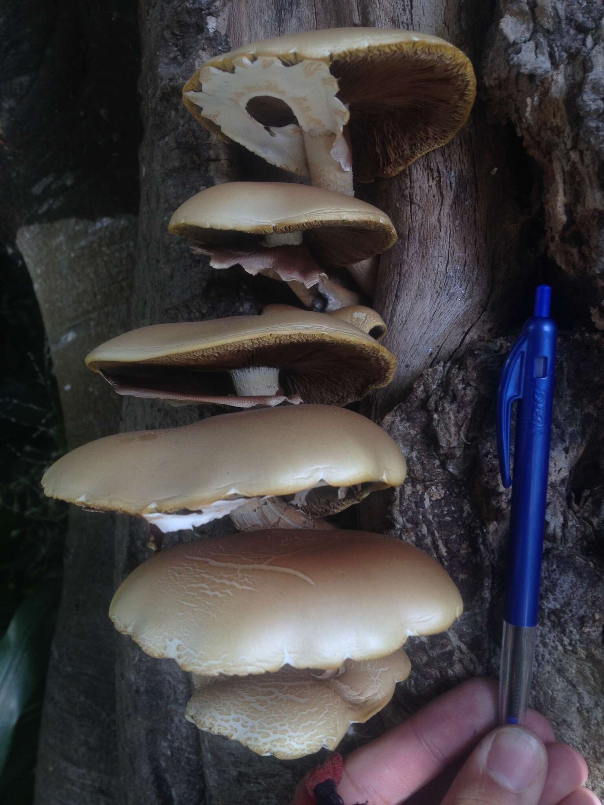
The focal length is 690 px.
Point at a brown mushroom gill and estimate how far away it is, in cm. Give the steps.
Position in the image: (219, 371)
Edge pixels: (105, 378), (386, 369)
Span in the image = √((386 − 105)² + (378 − 369)²) = 281 px
True span ≈ 8.6 cm
Distance from the camera = focal length × true span / span in the image = 690 × 8.6 / 281 = 21.1 cm
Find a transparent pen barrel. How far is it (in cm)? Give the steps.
Position in the image: (515, 672)
Edge pixels: (511, 723), (519, 626)
Span in the image = √((519 − 511)² + (723 − 626)²) = 97 px
True span ≈ 2.7 cm
Distance from the camera = focal length × true span / span in the image = 690 × 2.7 / 97 = 19.2 cm
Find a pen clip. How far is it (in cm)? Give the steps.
Position in the image: (507, 400)
Edge pixels: (503, 485), (521, 336)
Span in the image = √((521 − 503)² + (485 − 336)²) = 150 px
True span ≈ 4.2 cm
Distance from the camera = focal length × true span / span in the image = 690 × 4.2 / 150 = 19.3 cm
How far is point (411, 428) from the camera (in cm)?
21.2
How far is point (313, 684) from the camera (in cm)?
19.2
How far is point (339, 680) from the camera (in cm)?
19.7
